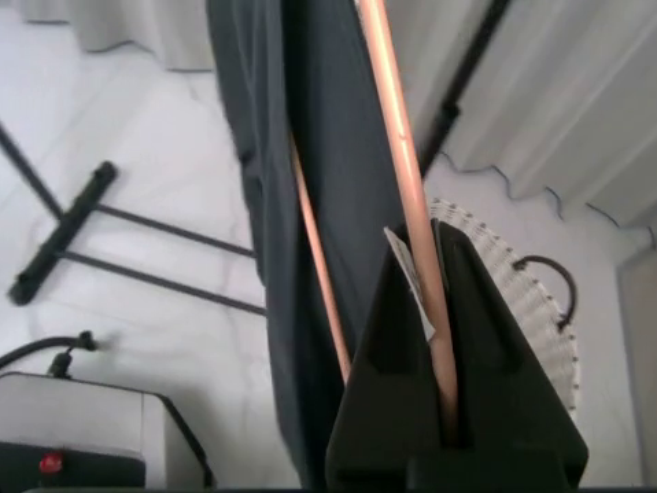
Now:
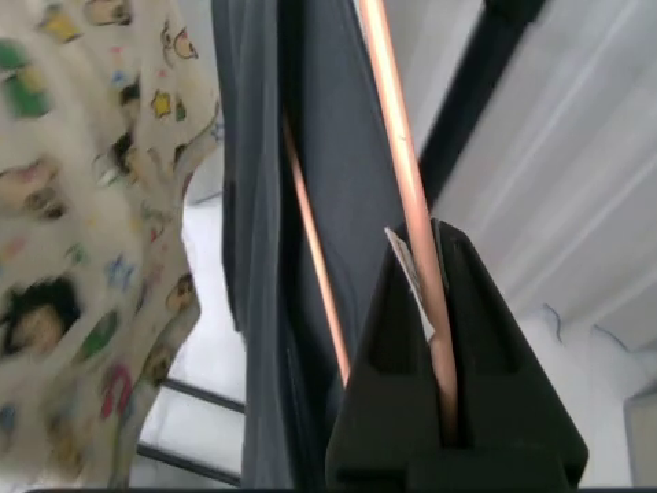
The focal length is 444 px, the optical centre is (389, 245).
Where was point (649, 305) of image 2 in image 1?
[638, 179]
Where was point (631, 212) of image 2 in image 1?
[627, 83]
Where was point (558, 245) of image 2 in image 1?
[562, 122]
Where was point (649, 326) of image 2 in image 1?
[637, 201]
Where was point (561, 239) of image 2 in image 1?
[565, 116]
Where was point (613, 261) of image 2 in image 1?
[609, 136]
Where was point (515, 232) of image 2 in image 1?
[523, 113]
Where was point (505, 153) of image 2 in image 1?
[520, 29]
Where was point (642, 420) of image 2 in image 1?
[632, 279]
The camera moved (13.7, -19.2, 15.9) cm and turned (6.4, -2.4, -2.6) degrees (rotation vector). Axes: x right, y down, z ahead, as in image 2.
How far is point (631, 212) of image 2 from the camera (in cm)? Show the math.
Same point in image 1: (627, 83)
Lens distortion: small
Without the rotation = (627, 83) rotated by (-6.4, 2.4, 2.6) degrees = (649, 145)
Disparity in y = 145 - 212 = -67 px
Pixels from centre = 145 - 245 = -100 px
Depth = (focal length × move down - pixels from centre × move ahead) / disparity = (444 × (-19.2) - (-100) × 15.9) / (-67) = (-8524.8 - (-1590)) / (-67) = -6934.8 / (-67) = 103.5 cm
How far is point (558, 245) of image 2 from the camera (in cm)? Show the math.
Same point in image 1: (562, 122)
Lens distortion: small
Without the rotation = (562, 122) rotated by (-6.4, 2.4, 2.6) degrees = (584, 181)
Disparity in y = 181 - 245 = -64 px
Pixels from centre = 181 - 245 = -64 px
Depth = (focal length × move down - pixels from centre × move ahead) / disparity = (444 × (-19.2) - (-64) × 15.9) / (-64) = (-8524.8 - (-1017.6)) / (-64) = -7507.2 / (-64) = 117.3 cm
